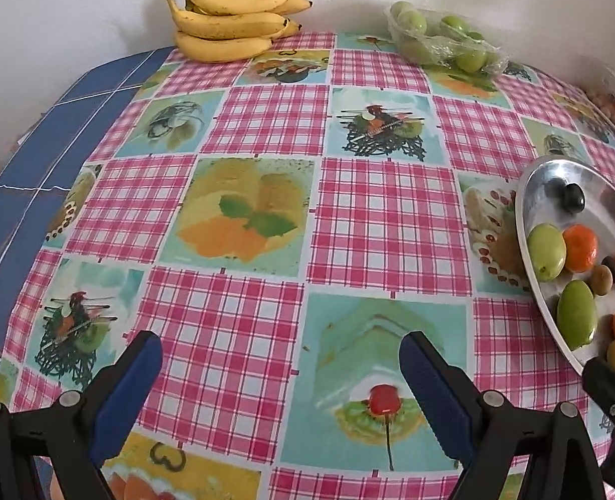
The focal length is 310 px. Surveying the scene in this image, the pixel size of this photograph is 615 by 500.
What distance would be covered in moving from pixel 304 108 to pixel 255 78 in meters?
0.099

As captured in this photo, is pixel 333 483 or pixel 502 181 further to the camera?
pixel 502 181

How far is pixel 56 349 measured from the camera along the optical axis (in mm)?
185

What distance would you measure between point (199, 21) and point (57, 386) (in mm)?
486

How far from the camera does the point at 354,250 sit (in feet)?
0.727

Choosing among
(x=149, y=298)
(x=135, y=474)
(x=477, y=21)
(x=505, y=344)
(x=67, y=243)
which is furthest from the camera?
(x=477, y=21)

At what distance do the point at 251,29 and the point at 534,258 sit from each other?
1.408ft

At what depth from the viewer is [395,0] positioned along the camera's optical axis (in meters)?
0.364

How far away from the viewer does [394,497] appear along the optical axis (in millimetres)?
134

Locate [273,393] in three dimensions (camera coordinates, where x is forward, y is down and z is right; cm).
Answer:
(17.4, 8.8, -2.0)

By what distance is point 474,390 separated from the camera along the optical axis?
0.237 feet

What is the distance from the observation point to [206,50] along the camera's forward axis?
1.214 ft

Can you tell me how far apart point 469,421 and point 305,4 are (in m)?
0.527

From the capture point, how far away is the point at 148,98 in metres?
0.356

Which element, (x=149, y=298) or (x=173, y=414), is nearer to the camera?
(x=173, y=414)

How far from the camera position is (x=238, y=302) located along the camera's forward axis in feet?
0.676

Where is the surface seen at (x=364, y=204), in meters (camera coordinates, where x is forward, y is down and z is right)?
(0.241, -0.036, 0.046)

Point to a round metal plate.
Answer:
(546, 175)
